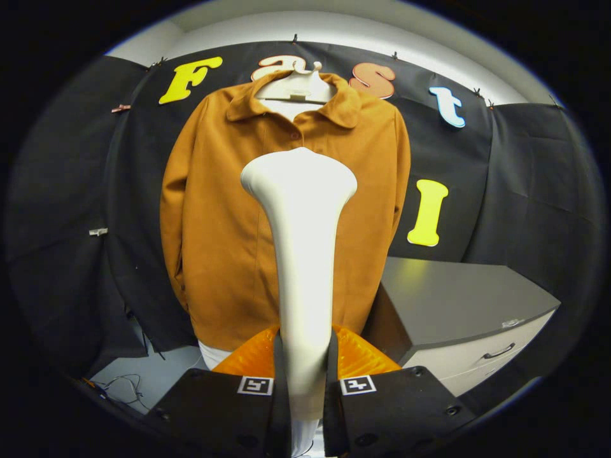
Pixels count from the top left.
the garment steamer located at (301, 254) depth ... 0.12 m
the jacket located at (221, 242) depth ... 0.32 m
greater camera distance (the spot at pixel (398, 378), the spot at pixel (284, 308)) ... the spot at pixel (284, 308)
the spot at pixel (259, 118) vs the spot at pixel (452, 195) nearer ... the spot at pixel (259, 118)
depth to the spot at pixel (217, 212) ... 0.32 m
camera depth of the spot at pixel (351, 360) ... 0.08 m
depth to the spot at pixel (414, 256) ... 0.80 m
